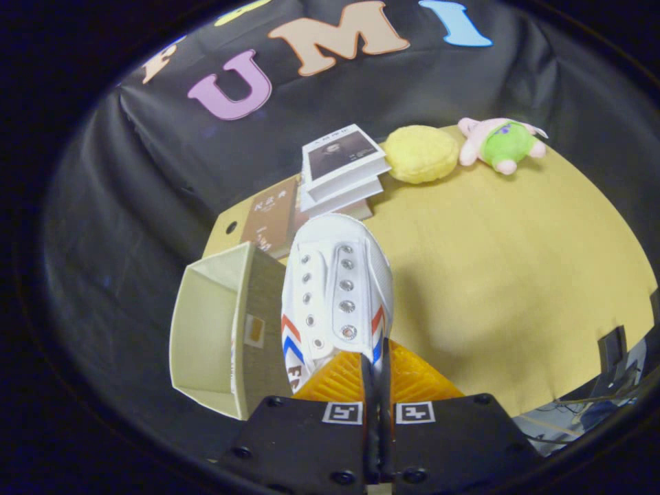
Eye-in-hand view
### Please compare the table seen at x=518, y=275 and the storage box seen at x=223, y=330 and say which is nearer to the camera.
It's the table.

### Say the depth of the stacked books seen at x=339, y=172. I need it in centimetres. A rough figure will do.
Approximately 41 cm.

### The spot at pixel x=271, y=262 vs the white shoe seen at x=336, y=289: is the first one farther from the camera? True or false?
true

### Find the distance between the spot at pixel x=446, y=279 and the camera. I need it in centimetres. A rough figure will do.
Estimated at 31 cm.

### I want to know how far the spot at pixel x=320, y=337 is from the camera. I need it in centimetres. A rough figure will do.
Looks like 13 cm.

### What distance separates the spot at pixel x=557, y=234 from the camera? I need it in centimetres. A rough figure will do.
Around 24 cm.

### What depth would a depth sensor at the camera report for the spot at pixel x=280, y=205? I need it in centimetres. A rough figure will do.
The depth is 58 cm.

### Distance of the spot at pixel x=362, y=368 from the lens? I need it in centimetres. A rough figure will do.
It's 10 cm away.

